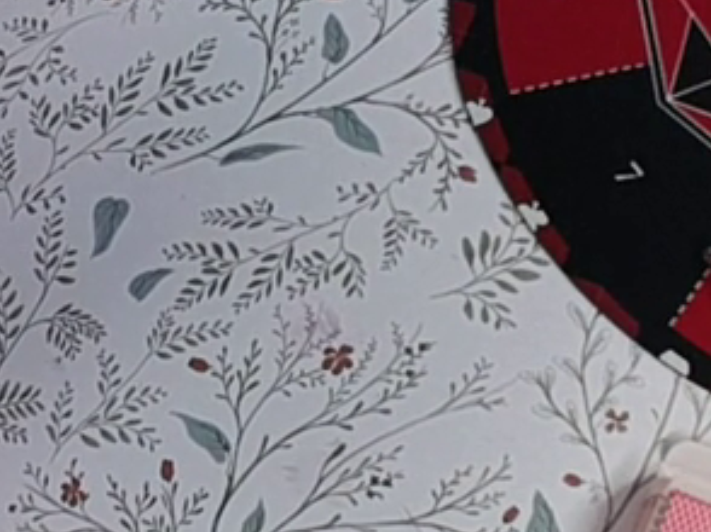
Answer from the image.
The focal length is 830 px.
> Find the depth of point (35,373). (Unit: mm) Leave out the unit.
376
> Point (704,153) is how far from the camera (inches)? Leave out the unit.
15.0
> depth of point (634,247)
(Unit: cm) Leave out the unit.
37.0
